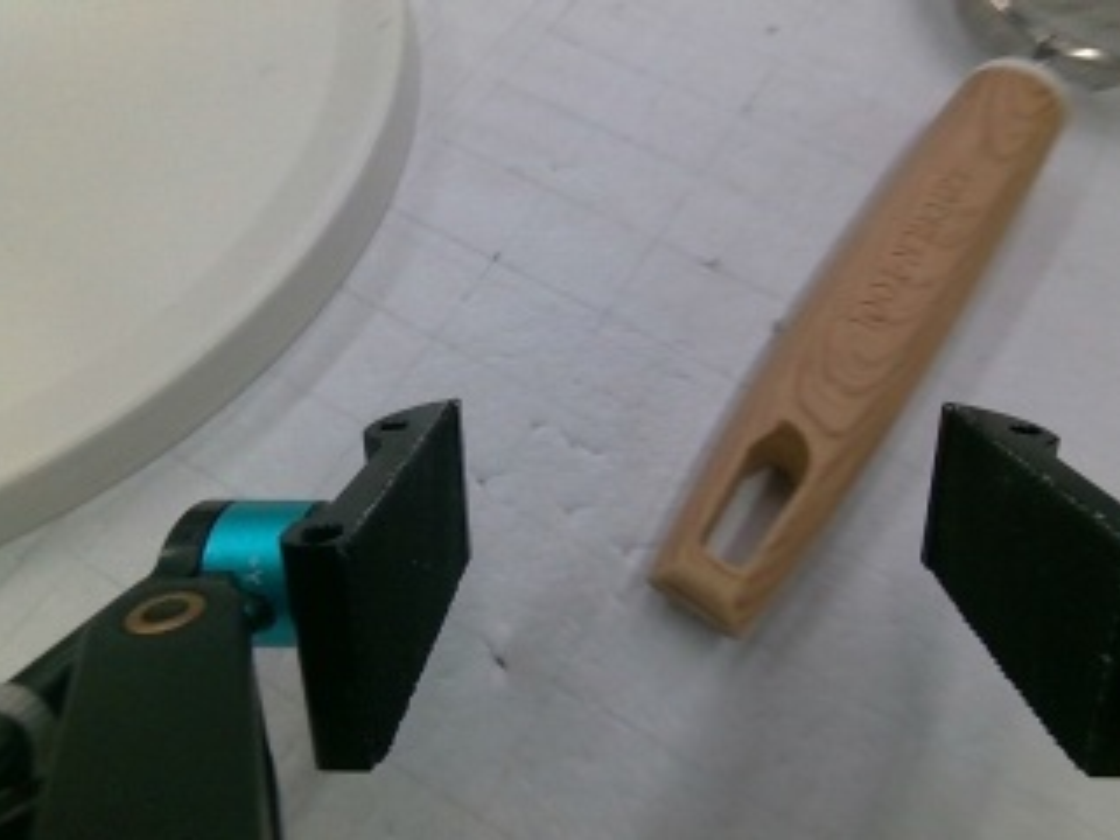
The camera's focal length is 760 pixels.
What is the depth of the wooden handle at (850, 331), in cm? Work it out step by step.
Physical span ≈ 2.2 cm
Endpoints: (801, 301), (917, 373)
Apparent span = √((917 - 801)² + (373 - 301)²) = 137 px
Depth = focal length · physical span / apparent span = 760 · 2.2 / 137 = 12.2 cm
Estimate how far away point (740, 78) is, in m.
0.170
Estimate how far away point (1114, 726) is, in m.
0.068
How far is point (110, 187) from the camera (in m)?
0.132
